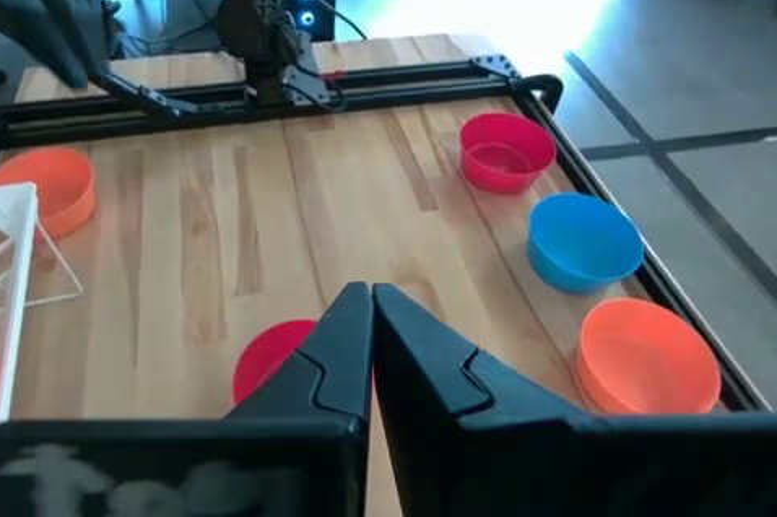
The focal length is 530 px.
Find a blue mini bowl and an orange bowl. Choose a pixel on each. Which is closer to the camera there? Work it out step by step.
Blue mini bowl: pixel (586, 239), depth ≈ 60.1 cm
Orange bowl: pixel (647, 364), depth ≈ 50.5 cm
Depths: 50.5 < 60.1
Closer to the camera: orange bowl
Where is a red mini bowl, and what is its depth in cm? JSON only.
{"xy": [506, 143], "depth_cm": 70.8}
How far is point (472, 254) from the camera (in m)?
0.60
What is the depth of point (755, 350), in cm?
152.6
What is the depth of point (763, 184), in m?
2.00
